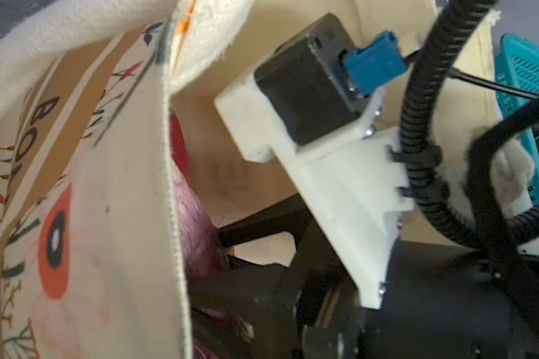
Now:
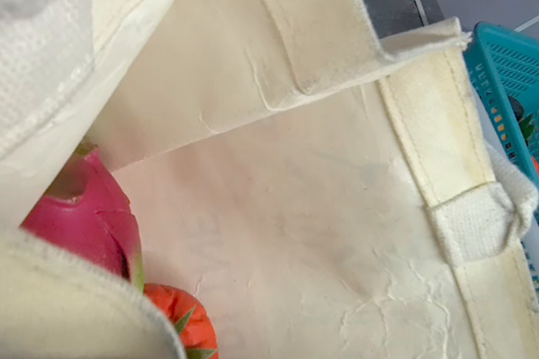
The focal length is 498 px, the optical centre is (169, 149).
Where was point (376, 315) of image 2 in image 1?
hidden
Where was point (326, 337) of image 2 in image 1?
hidden
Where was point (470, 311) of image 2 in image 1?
hidden
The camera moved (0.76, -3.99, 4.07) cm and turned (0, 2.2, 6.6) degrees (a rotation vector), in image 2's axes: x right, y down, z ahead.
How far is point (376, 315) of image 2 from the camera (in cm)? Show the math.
Match in image 1: hidden, so can't triangulate
Estimated depth ≈ 29.1 cm
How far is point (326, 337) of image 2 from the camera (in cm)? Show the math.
Match in image 1: hidden, so can't triangulate
Estimated depth ≈ 30.8 cm
